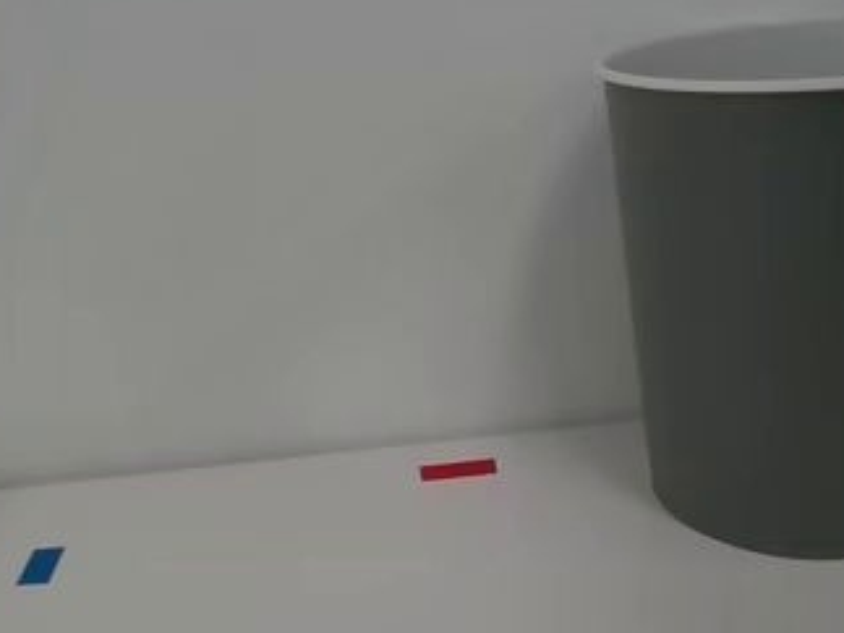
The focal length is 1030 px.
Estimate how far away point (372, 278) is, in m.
0.617
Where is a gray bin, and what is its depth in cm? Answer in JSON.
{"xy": [819, 275], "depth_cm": 42.0}
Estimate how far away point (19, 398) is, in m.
0.642
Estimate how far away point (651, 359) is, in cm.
51.1
